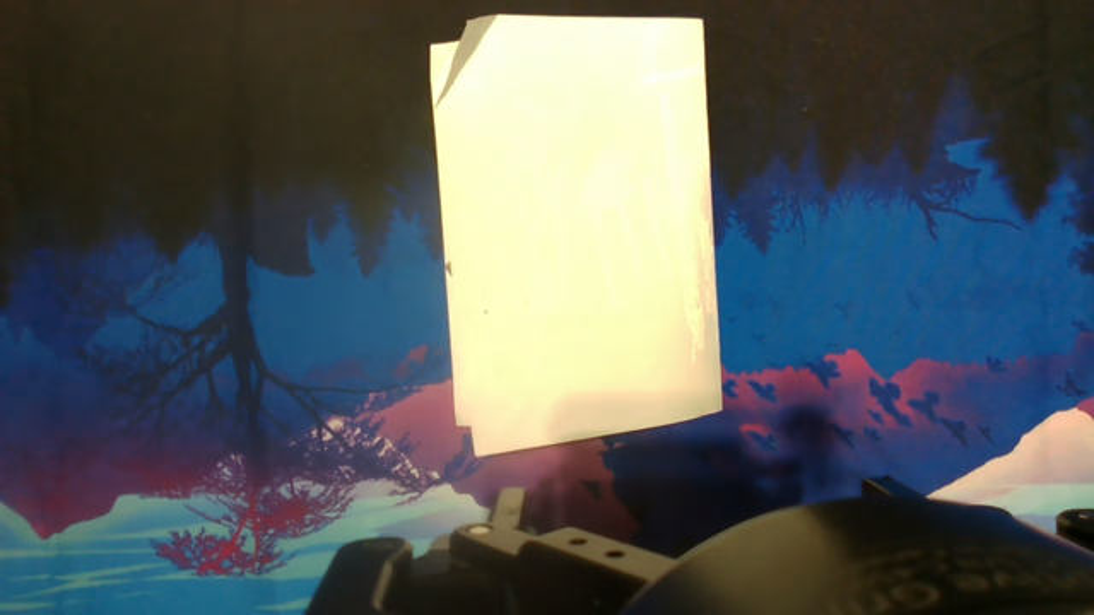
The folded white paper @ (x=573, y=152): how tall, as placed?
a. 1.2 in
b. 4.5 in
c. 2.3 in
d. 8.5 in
c
